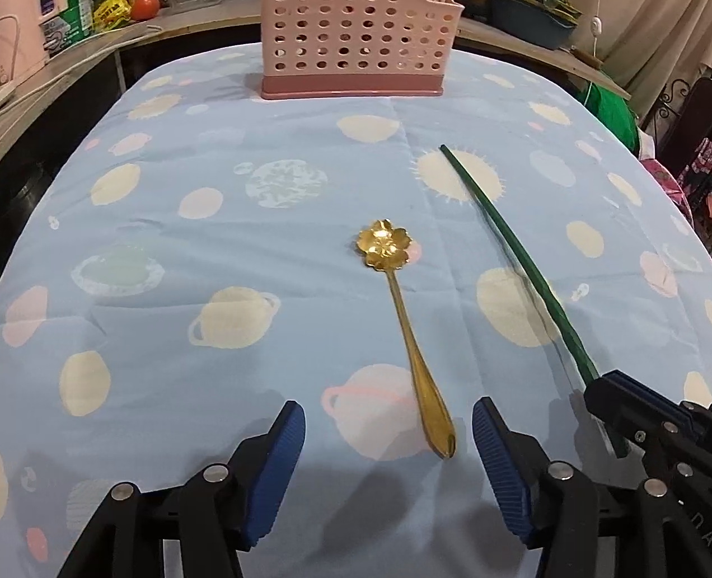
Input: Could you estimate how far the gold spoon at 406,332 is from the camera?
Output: Approx. 15.5 centimetres
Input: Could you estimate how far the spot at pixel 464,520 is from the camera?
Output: Approx. 10.8 centimetres
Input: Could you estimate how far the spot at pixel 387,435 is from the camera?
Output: Approx. 12.8 centimetres
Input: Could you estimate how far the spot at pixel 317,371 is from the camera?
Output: Approx. 14.2 centimetres
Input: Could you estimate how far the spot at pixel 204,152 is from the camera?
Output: Approx. 22.8 centimetres
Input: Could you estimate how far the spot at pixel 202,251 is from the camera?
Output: Approx. 17.4 centimetres
